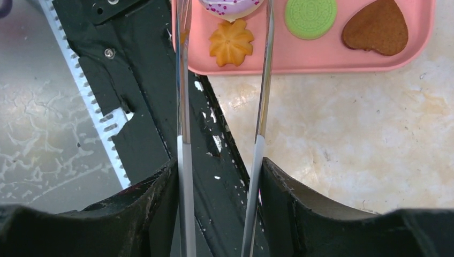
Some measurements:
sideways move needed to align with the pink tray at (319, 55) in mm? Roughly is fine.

right 88

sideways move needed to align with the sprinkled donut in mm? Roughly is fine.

right 7

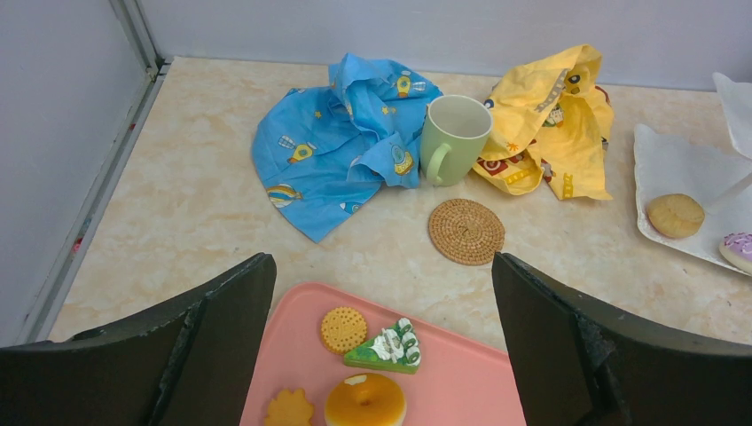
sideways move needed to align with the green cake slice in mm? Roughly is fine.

right 8

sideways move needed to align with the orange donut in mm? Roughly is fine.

left 13

